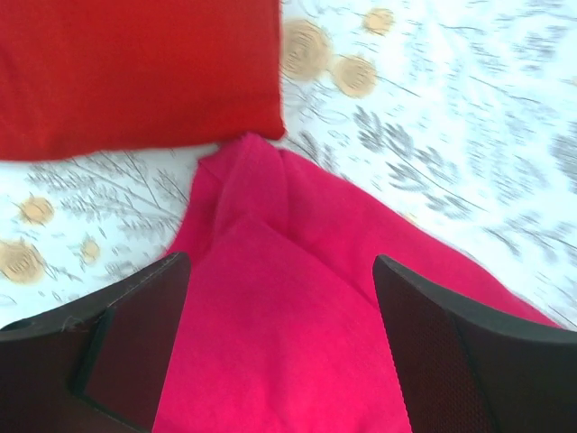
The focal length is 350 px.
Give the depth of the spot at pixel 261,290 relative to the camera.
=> about 226 millimetres
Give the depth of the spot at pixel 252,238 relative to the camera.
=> about 217 millimetres
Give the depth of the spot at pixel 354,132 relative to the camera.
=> about 238 millimetres
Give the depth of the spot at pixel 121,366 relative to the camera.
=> about 90 millimetres
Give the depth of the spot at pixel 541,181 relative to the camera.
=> about 242 millimetres
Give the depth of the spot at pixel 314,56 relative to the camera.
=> about 234 millimetres
